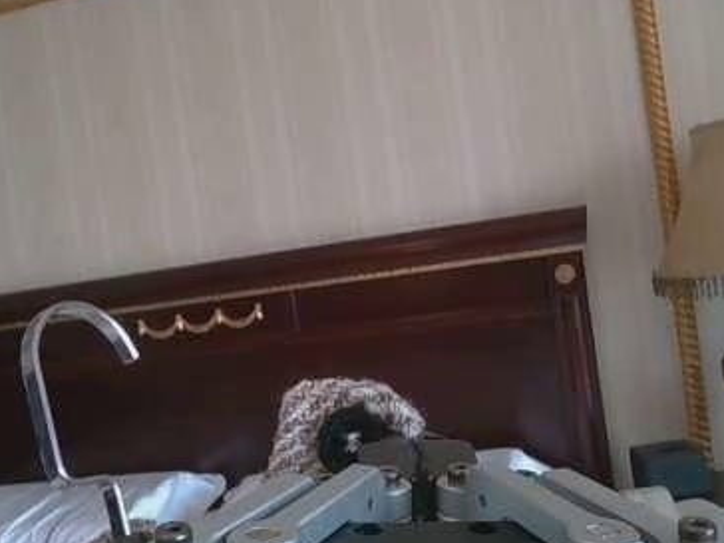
Between the spot at pixel (683, 438) and the spot at pixel (488, 368), what's the distance? Answer in metres. Digits only. 0.45
Let me know the depth of the spot at pixel (565, 386). Answer in metres. Digits only. 1.81
Tell me if the spot at pixel (458, 293) is farther away than the spot at pixel (669, 279). (yes/no) Yes
Measure the straight-line distance from the spot at pixel (128, 58) to the spot at pixel (669, 279). Answer in metres. Digits only. 1.45
What's the z-distance of the spot at pixel (128, 58) from the camera? Answer in metres. Digits only. 2.07
